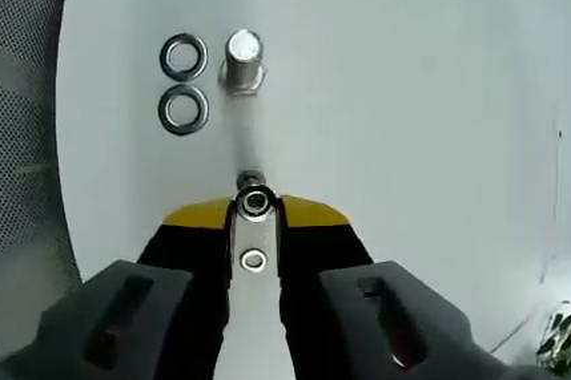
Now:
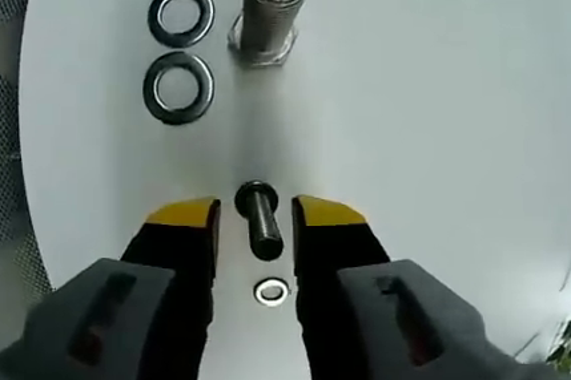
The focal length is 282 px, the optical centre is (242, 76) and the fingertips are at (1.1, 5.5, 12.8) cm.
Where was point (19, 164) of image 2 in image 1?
[56, 172]
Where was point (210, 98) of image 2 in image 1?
[207, 117]
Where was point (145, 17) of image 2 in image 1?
[157, 59]
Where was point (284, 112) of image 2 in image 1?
[265, 124]
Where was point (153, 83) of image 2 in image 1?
[165, 106]
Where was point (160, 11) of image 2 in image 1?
[168, 54]
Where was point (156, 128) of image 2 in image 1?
[167, 138]
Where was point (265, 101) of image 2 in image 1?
[247, 119]
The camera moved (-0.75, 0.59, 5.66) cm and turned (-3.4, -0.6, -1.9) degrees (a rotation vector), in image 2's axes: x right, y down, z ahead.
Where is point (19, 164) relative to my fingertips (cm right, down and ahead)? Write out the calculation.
Same point in image 1: (56, 172)
Lens distortion: too large to triangulate
Depth ≈ 15.3 cm
Right of the camera ≈ -16.7 cm
Down from the camera ≈ 6.5 cm
Offset = (right, down, depth) - fingertips = (-16.7, 6.5, 15.3) - (1.1, 5.5, 12.8) = (-17.8, 1.0, 2.5) cm
Would the fingertips close on that exact spot? no
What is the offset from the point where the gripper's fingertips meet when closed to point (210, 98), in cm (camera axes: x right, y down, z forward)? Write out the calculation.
Same point in image 1: (207, 117)
Lens distortion: small
Without the rotation = (207, 117) rotated by (3.4, 0.6, 1.9) degrees = (209, 99)
Shift in x = 209 - 210 = -1 px, too small to triangulate
Depth ≈ 13.7 cm
Right of the camera = (x - centre x) * depth / focal length = (210 - 242) * 13.7 / 282 = -1.6 cm
Down from the camera = (y - centre y) * depth / focal length = (98 - 76) * 13.7 / 282 = 1.1 cm
Offset = (right, down, depth) - fingertips = (-1.6, 1.1, 13.7) - (1.1, 5.5, 12.8) = (-2.7, -4.4, 0.9) cm
Would the fingertips close on that exact spot? no
